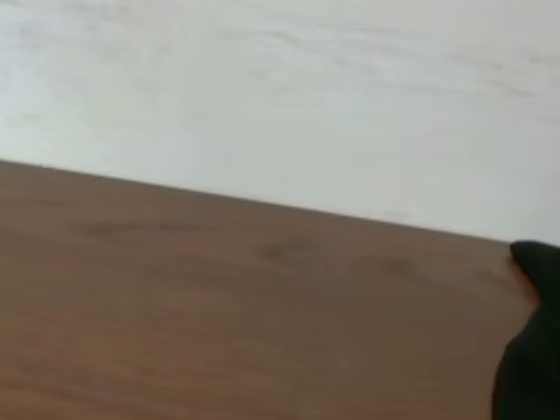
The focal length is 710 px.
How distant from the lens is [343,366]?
0.425 meters

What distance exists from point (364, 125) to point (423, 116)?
0.046 m

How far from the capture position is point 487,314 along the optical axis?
51.6 cm

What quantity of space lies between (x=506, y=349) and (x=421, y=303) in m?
0.066

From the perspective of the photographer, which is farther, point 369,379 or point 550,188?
point 550,188

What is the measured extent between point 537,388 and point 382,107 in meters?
0.259

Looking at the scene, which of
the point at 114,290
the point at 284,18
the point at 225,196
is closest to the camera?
the point at 114,290

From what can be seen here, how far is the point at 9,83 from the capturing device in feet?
1.958

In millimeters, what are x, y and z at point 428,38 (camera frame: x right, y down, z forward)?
(109, -129, 575)

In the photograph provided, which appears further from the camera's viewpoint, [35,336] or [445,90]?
[445,90]

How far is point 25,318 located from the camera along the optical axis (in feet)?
1.342

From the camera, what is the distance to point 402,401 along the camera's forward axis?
15.92 inches

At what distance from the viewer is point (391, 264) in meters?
0.563

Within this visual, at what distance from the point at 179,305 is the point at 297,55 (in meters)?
0.237

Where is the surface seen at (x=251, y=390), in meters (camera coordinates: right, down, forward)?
(-0.016, 0.101, 0.389)

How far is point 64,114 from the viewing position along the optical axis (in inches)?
23.85

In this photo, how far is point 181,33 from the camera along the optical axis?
0.578m
